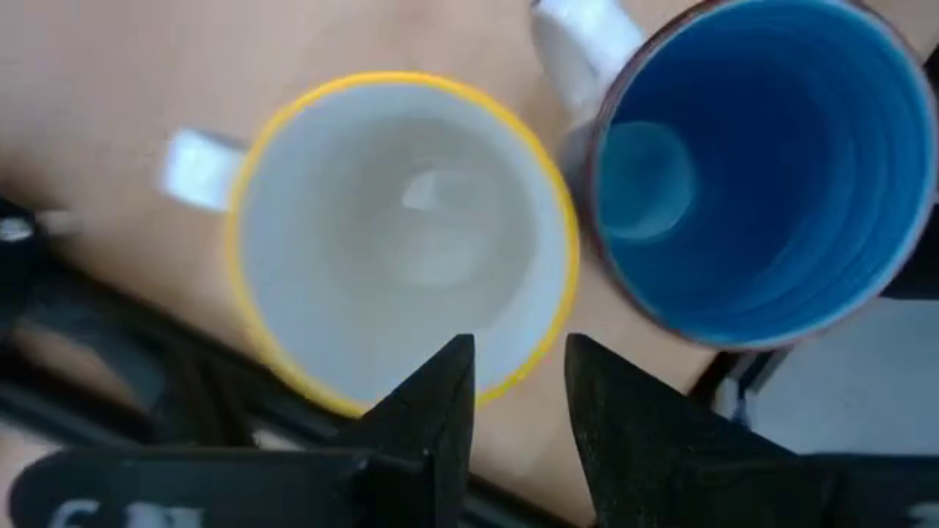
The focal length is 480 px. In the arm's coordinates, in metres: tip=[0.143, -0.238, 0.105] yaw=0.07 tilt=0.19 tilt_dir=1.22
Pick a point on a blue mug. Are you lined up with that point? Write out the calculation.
Blue mug: at (756, 167)
Where the gripper would land: (479, 272)
Offset right in the picture ≈ 0.095 m
Offset up in the picture ≈ 0.044 m
Picture right, in the arm's axes = (cos(yaw), sin(yaw)) = (cos(0.07), sin(0.07)) = (0.998, 0.070)
Picture up, in the arm's axes = (-sin(yaw), cos(yaw)) = (-0.070, 0.998)
Move = offset right × picture right + offset up × picture up = 0.095 × (0.998, 0.070) + 0.044 × (-0.070, 0.998) = (0.092, 0.051) m
Target = tip + move = (0.143, -0.238) + (0.092, 0.051) = (0.235, -0.187) m
Distance to move = √(0.092² + 0.051²) = 0.105 m
Lined up (within 0.02 m)? 0.105 ≥ 0.02, so no
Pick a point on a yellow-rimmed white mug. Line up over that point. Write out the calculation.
Yellow-rimmed white mug: at (404, 233)
Where the gripper would land: (479, 272)
Offset right in the picture ≈ -0.032 m
Offset up in the picture ≈ 0.017 m
Picture right, in the arm's axes = (cos(yaw), sin(yaw)) = (cos(0.07), sin(0.07)) = (0.998, 0.070)
Picture up, in the arm's axes = (-sin(yaw), cos(yaw)) = (-0.070, 0.998)
Move = offset right × picture right + offset up × picture up = -0.032 × (0.998, 0.070) + 0.017 × (-0.070, 0.998) = (-0.033, 0.015) m
Target = tip + move = (0.143, -0.238) + (-0.033, 0.015) = (0.110, -0.223) m
Distance to move = √((-0.033)² + 0.015²) = 0.036 m
Lined up before moving (within 0.02 m)? 0.036 ≥ 0.02, so no
